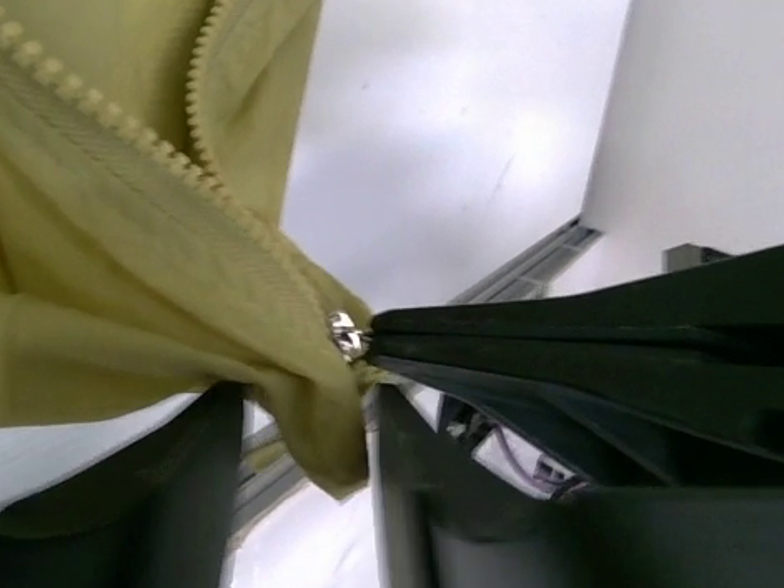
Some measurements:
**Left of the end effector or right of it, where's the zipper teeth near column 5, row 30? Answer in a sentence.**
Aligning the TCP with the zipper teeth near column 5, row 30 requires a shift to the left.

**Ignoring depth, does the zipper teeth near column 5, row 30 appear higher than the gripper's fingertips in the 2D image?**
Yes.

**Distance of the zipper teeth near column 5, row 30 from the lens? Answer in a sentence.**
The camera sees the zipper teeth near column 5, row 30 at a depth of 11.3 centimetres.

